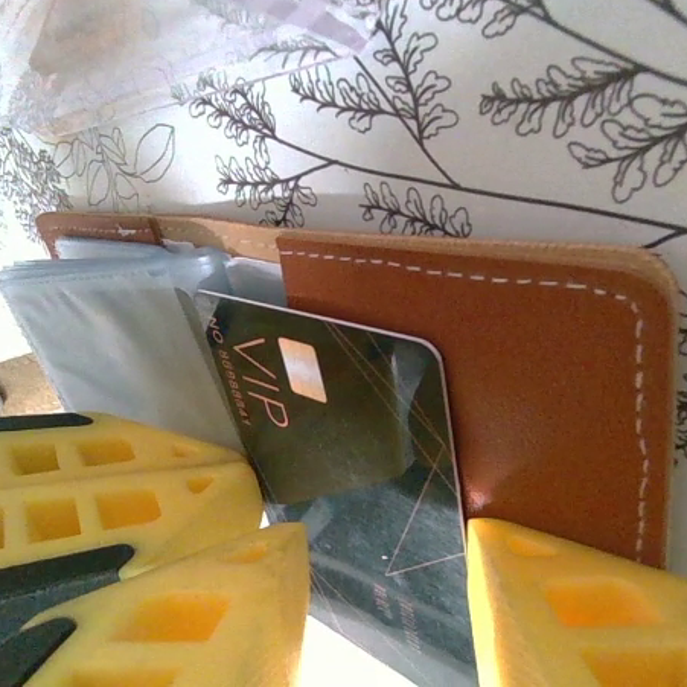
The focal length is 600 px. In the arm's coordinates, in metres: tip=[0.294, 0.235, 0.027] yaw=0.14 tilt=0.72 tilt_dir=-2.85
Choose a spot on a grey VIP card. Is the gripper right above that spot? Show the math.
Grey VIP card: pixel (338, 409)
Where the gripper would land: (414, 519)
Gap right in the picture ≈ -0.015 m
Gap up in the picture ≈ 0.015 m
Picture right, in the arm's axes = (cos(yaw), sin(yaw)) = (cos(0.14), sin(0.14)) = (0.990, 0.140)
Picture up, in the arm's axes = (-sin(yaw), cos(yaw)) = (-0.140, 0.990)
Move = gap right × picture right + gap up × picture up = -0.015 × (0.990, 0.140) + 0.015 × (-0.140, 0.990) = (-0.017, 0.013) m
Target = tip + move = (0.294, 0.235) + (-0.017, 0.013) = (0.277, 0.248) m
Distance to move = √((-0.017)² + 0.013²) = 0.021 m
Lined up (within 0.02 m)? 0.021 ≥ 0.02, so no
